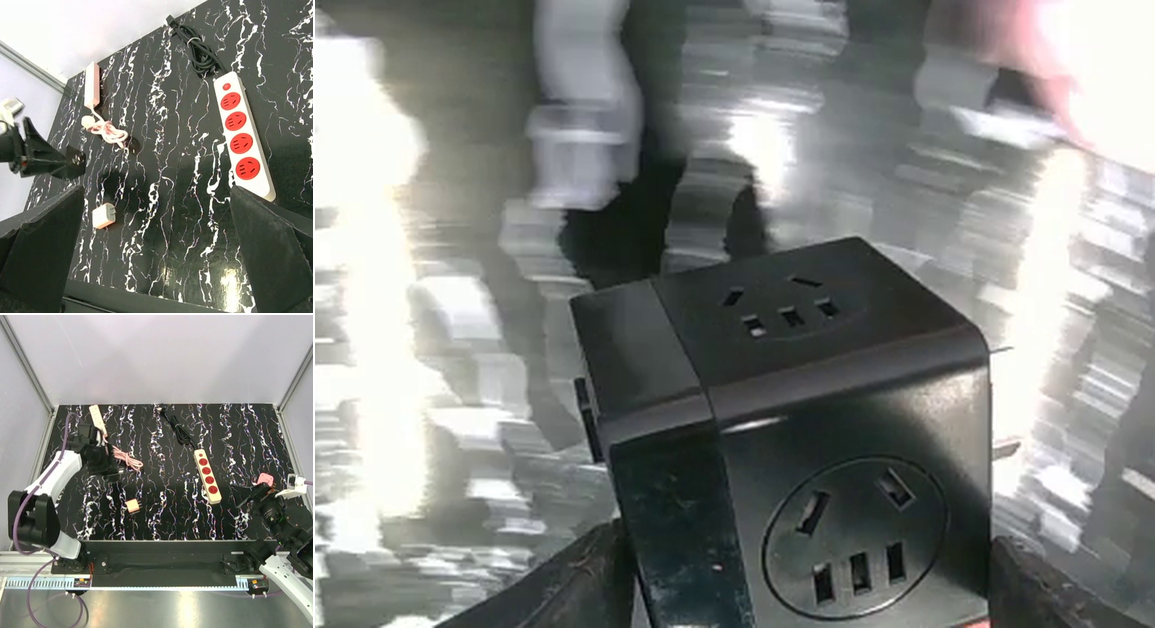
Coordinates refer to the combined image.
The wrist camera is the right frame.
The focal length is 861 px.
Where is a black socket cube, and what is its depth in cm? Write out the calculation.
Position in the image: (782, 464)
Opposite edges: (621, 510), (992, 407)
Apparent size = sqrt((992 - 621)^2 + (510 - 407)^2) = 385 px
Physical size ≈ 5.7 cm
Depth = focal length * physical size / apparent size = 861 * 5.7 / 385 = 12.7 cm
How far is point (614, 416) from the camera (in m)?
0.116
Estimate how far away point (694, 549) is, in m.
0.125
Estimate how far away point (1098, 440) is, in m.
0.271
